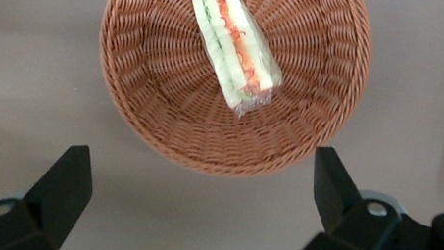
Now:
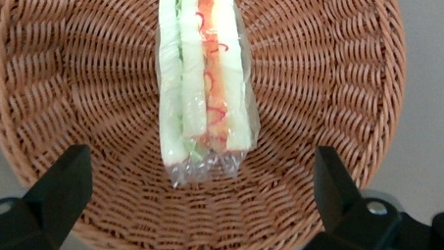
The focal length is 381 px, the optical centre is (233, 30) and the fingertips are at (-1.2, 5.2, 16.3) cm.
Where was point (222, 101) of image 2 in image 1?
[250, 65]
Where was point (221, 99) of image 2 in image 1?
[249, 64]
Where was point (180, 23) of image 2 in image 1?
[213, 26]
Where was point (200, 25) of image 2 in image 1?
[225, 25]
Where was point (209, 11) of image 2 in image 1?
[228, 14]
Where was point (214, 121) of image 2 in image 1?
[249, 77]
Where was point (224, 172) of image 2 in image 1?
[266, 103]
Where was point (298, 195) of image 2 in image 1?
[324, 107]
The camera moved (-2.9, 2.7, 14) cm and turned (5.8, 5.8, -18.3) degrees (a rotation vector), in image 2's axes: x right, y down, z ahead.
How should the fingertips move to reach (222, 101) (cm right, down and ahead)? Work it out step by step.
Same point in image 1: (250, 65)
Lens distortion: small
Without the rotation = (250, 65) rotated by (-5.8, -5.8, 18.3) degrees = (194, 101)
Parallax in x = 194 - 222 = -28 px
Pixels from centre = 194 - 233 = -39 px
Depth = (focal length * move right - pixels from centre * move ahead) / parallax = (381 * (-2.9) - (-39) * 14) / (-28) = (-1104.9 - (-546)) / (-28) = -558.9 / (-28) = 20.0 cm
Right of the camera = (x - centre x) * depth / focal length = (222 - 233) * 20.0 / 381 = -0.6 cm
Down from the camera = (y - centre y) * depth / focal length = (101 - 30) * 20.0 / 381 = 3.7 cm
Offset = (right, down, depth) - fingertips = (-0.6, 3.7, 20.0) - (-1.2, 5.2, 16.3) = (0.6, -1.5, 3.7) cm
Is that point where the fingertips would close? no
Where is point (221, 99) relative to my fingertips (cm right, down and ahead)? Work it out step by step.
Same point in image 1: (249, 64)
Lens distortion: small
Without the rotation = (249, 64) rotated by (-5.8, -5.8, 18.3) degrees = (193, 100)
Parallax in x = 193 - 221 = -28 px
Pixels from centre = 193 - 233 = -40 px
Depth = (focal length * move right - pixels from centre * move ahead) / parallax = (381 * (-2.9) - (-40) * 14) / (-28) = (-1104.9 - (-560)) / (-28) = -544.9 / (-28) = 19.5 cm
Right of the camera = (x - centre x) * depth / focal length = (221 - 233) * 19.5 / 381 = -0.6 cm
Down from the camera = (y - centre y) * depth / focal length = (99 - 30) * 19.5 / 381 = 3.5 cm
Offset = (right, down, depth) - fingertips = (-0.6, 3.5, 19.5) - (-1.2, 5.2, 16.3) = (0.6, -1.7, 3.2) cm
Is that point where the fingertips would close? no
